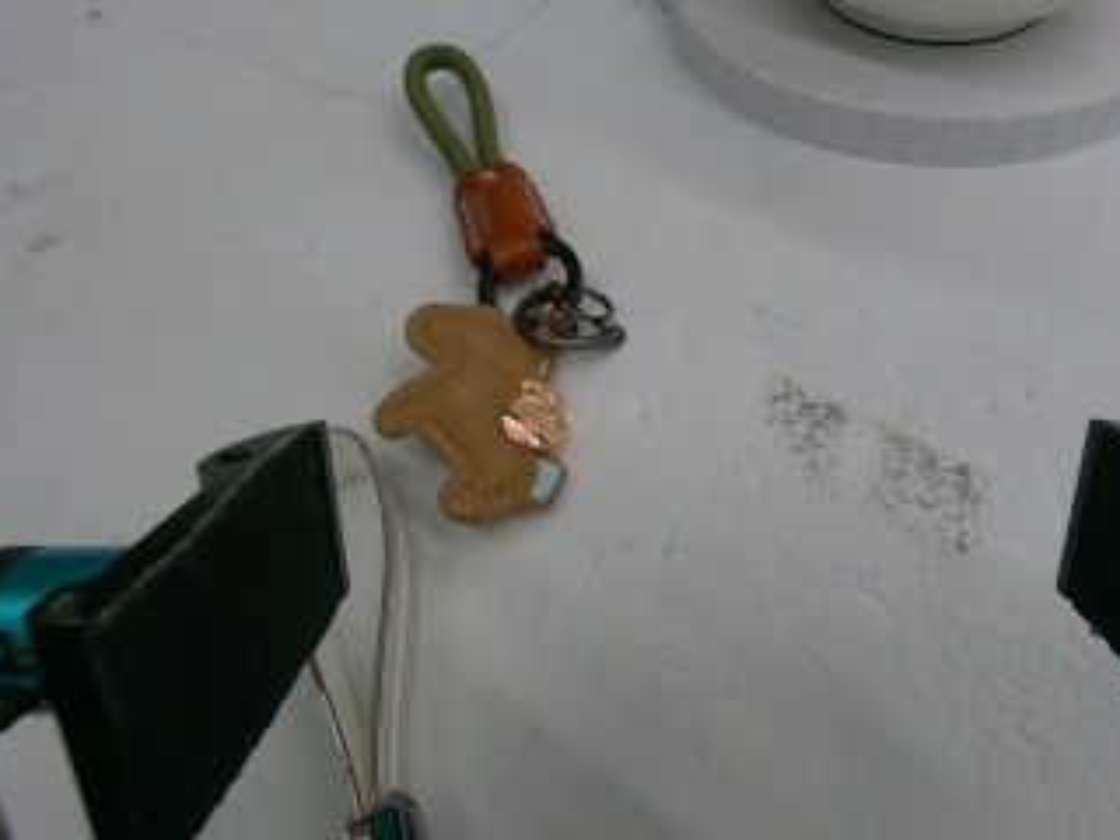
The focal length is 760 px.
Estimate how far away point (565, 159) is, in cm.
22.8
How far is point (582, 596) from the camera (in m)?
0.148
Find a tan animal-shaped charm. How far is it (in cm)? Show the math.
Location: (467, 404)
Endpoints: (375, 418), (556, 405)
Apparent size = √((556 − 375)² + (418 − 405)²) = 181 px
Actual size ≈ 3.8 cm
Distance from the camera = focal length × actual size ÷ apparent size = 760 × 3.8 ÷ 181 = 16.0 cm
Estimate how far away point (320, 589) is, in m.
0.090
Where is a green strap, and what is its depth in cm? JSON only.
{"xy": [442, 57], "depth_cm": 24.6}
